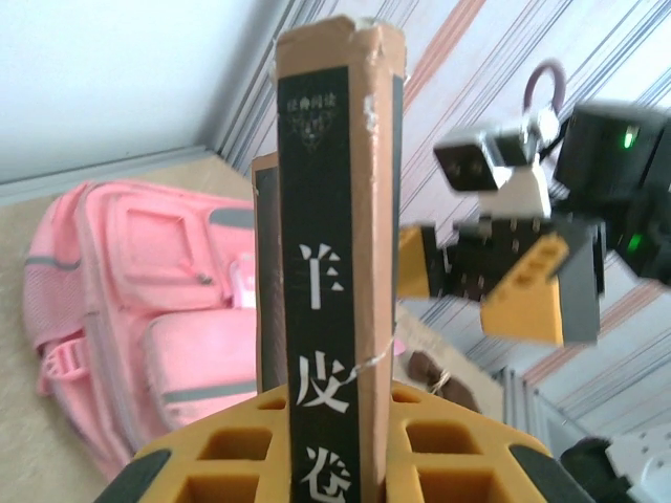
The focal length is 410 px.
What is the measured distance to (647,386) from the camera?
0.732 metres

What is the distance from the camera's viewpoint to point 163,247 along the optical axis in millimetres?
461

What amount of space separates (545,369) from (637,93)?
49.6 cm

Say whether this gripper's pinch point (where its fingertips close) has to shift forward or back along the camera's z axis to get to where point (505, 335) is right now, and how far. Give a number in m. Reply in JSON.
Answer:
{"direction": "forward", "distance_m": 0.098}

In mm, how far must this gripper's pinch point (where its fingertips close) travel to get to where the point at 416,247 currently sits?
222

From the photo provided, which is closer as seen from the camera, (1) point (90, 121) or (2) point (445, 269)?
(2) point (445, 269)

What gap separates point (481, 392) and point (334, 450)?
729mm

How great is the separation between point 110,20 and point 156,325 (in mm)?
391

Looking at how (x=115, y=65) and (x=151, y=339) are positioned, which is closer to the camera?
(x=151, y=339)

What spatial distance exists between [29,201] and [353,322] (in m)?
0.564

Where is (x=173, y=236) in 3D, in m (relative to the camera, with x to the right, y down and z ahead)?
(-0.187, -0.018, 0.484)

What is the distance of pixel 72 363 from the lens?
34.3 cm

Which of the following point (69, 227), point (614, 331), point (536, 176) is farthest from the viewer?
point (614, 331)

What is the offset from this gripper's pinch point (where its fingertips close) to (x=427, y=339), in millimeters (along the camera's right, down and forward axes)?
(168, 121, 639)

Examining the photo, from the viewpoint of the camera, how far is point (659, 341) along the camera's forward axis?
69.9 centimetres

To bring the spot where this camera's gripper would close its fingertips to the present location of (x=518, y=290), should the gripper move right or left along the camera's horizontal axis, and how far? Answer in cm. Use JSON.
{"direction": "right", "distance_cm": 8.3}

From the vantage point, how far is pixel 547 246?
0.204 meters

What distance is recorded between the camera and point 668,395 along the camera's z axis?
72.7 cm

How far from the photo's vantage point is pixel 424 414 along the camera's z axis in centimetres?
7.4

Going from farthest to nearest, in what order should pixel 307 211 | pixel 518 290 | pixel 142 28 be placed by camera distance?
pixel 142 28
pixel 518 290
pixel 307 211

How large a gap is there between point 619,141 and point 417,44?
49.2cm

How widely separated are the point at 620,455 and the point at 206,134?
2.788 ft

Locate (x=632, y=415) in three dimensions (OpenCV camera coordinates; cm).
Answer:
(56.3, 30.6, 76.0)

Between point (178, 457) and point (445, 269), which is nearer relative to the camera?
point (178, 457)

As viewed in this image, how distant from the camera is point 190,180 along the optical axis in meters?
0.694

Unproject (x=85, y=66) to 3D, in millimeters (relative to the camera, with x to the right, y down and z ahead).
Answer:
(-313, -235, 517)

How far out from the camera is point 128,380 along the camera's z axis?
0.335 metres
